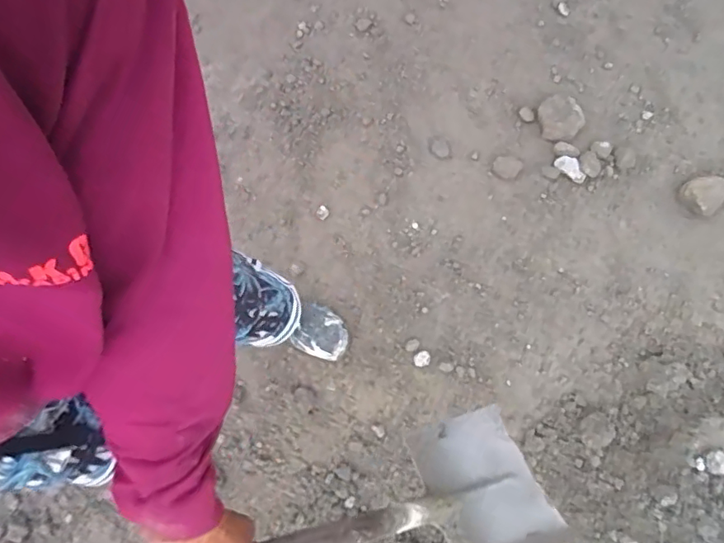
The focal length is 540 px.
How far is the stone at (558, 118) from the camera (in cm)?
140.1
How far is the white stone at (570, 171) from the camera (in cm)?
136.9
